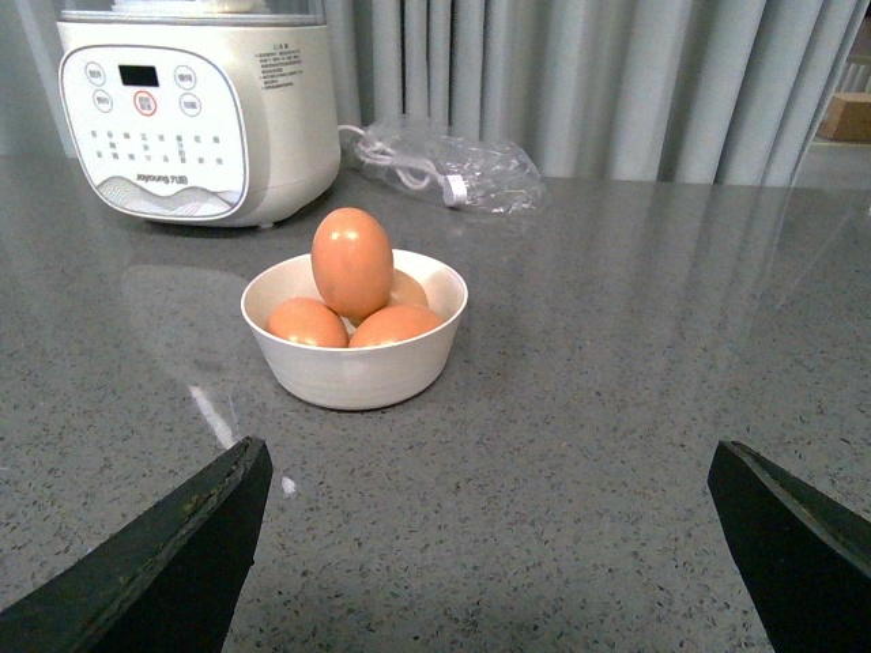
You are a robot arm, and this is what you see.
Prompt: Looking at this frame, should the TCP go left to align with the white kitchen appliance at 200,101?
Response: Yep.

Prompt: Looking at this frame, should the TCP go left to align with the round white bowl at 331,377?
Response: Yep.

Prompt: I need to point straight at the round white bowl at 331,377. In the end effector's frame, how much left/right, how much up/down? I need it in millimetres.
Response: Left: 58 millimetres, then down: 76 millimetres.

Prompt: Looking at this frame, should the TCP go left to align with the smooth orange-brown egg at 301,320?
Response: Yep.

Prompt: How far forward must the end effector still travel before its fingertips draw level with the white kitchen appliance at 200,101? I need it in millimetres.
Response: 362 millimetres.

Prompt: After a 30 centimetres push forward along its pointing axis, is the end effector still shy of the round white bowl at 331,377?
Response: Nope.

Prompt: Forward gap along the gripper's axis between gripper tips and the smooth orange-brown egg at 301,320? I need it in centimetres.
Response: 16.2 centimetres.

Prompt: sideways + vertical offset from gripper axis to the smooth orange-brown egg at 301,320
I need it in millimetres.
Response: Left: 76 millimetres, then down: 60 millimetres.

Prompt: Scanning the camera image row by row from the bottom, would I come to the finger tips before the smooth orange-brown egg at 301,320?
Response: Yep.

